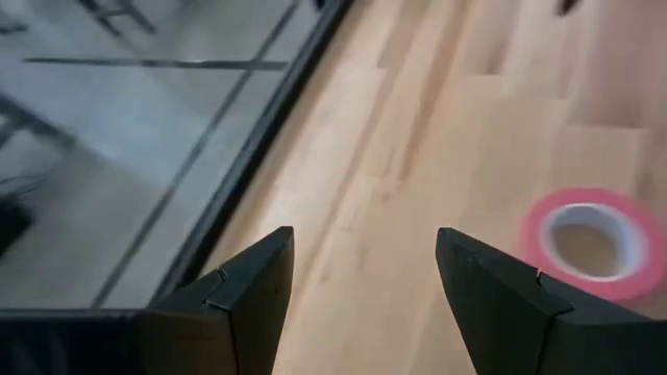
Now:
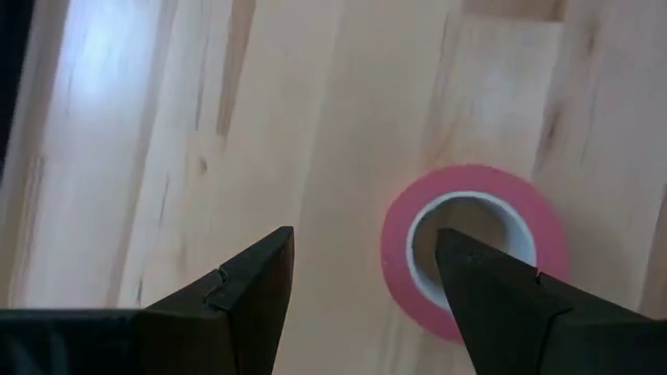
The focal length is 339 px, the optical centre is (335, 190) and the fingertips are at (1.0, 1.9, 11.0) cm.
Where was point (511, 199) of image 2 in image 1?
[617, 207]
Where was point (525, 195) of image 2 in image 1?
[628, 205]
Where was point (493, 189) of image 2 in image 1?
[603, 201]
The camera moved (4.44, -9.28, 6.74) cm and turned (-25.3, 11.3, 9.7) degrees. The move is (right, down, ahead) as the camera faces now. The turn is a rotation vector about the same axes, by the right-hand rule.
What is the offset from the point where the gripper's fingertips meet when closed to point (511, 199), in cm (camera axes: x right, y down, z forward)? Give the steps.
Same point in image 1: (617, 207)
Lens distortion: small
With the camera's turn undone = (617, 207) rotated by (25.3, -11.3, -9.7) degrees = (527, 16)
Parallax in y = 16 - 199 = -183 px
Pixels from centre = 16 - 190 = -174 px
Depth = (focal length · move down - pixels from centre · move ahead) / parallax = (339 · (-9.28) - (-174) · 6.74) / (-183) = (-3145.92 - (-1172.76)) / (-183) = -1973.16 / (-183) = 10.8 cm
Right of the camera = (x - centre x) · depth / focal length = (511 - 335) · 10.8 / 339 = 5.6 cm
Down from the camera = (y - centre y) · depth / focal length = (199 - 190) · 10.8 / 339 = 0.3 cm
Offset = (right, down, depth) - fingertips = (5.6, 0.3, 10.8) - (1.0, 1.9, 11.0) = (4.6, -1.6, -0.2) cm
Is that point where the fingertips would close? maybe
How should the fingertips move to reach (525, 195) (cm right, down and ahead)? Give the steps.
Same point in image 1: (628, 205)
Lens distortion: small
With the camera's turn undone = (628, 205) rotated by (25.3, -11.3, -9.7) degrees = (536, 12)
Parallax in y = 12 - 195 = -183 px
Pixels from centre = 12 - 190 = -178 px
Depth = (focal length · move down - pixels from centre · move ahead) / parallax = (339 · (-9.28) - (-178) · 6.74) / (-183) = (-3145.92 - (-1199.72)) / (-183) = -1946.2 / (-183) = 10.6 cm
Right of the camera = (x - centre x) · depth / focal length = (525 - 335) · 10.6 / 339 = 5.9 cm
Down from the camera = (y - centre y) · depth / focal length = (195 - 190) · 10.6 / 339 = 0.2 cm
Offset = (right, down, depth) - fingertips = (5.9, 0.2, 10.6) - (1.0, 1.9, 11.0) = (4.9, -1.7, -0.4) cm
Is that point where the fingertips would close? no
